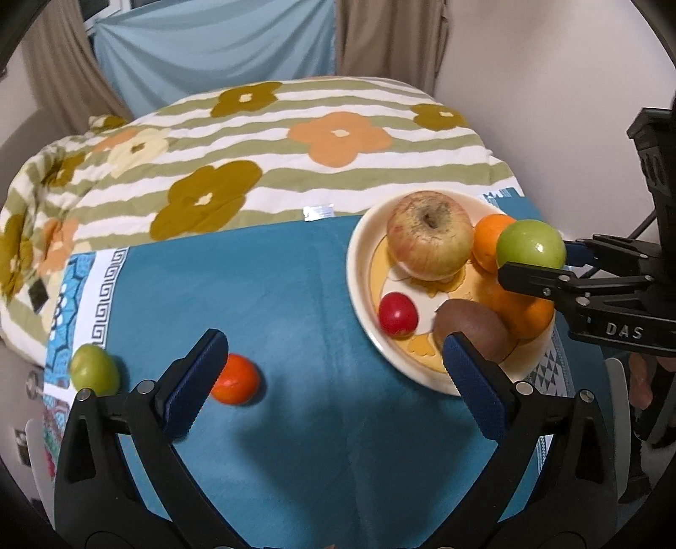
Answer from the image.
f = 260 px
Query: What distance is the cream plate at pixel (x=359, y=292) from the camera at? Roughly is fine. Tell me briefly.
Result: Roughly 182 millimetres.
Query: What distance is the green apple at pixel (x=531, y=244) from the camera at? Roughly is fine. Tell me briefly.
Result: Roughly 129 millimetres.
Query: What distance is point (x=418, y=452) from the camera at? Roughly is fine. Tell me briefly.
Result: Roughly 144 millimetres.
